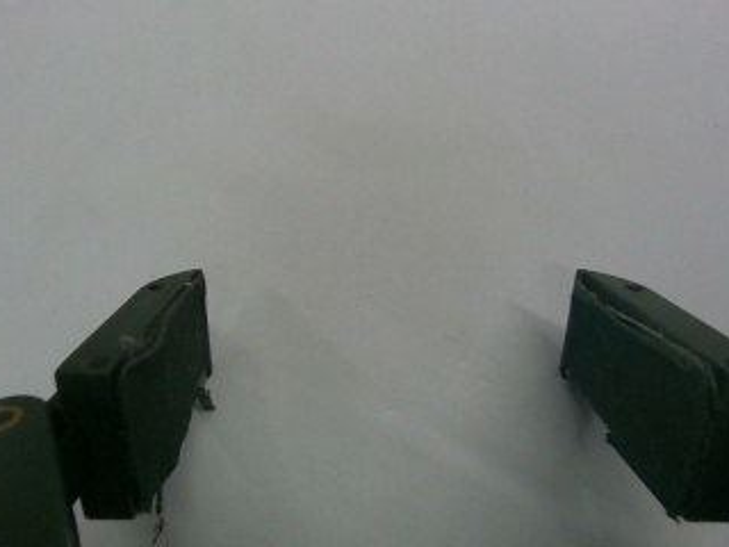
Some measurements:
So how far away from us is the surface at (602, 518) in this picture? Looks like 10.0 cm.
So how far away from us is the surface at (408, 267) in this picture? Looks like 12.3 cm.
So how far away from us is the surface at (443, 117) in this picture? Looks like 14.7 cm.
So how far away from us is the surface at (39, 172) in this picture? Looks like 13.1 cm.
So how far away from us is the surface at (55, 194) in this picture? Looks like 12.7 cm.
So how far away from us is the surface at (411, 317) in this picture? Looks like 11.7 cm.
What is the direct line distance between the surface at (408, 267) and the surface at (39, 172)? Straight line: 10.3 cm.
